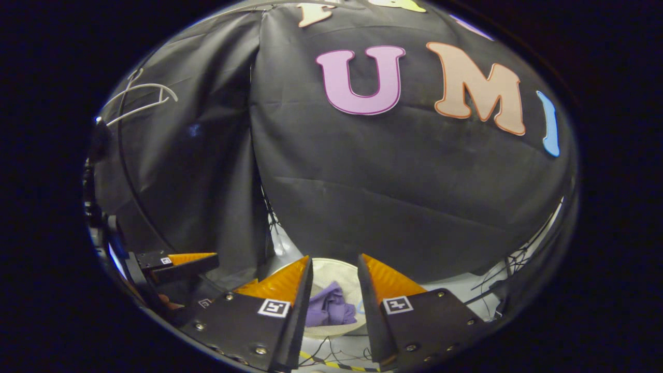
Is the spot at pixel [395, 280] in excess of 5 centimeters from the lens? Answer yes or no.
Yes

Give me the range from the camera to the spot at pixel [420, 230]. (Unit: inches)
20.4 inches

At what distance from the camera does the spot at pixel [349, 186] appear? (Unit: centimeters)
54.9 centimeters

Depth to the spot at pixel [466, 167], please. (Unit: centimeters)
35.6 centimeters

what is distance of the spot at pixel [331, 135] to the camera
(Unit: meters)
0.497 meters

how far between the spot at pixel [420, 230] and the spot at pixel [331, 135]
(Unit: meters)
0.479 meters

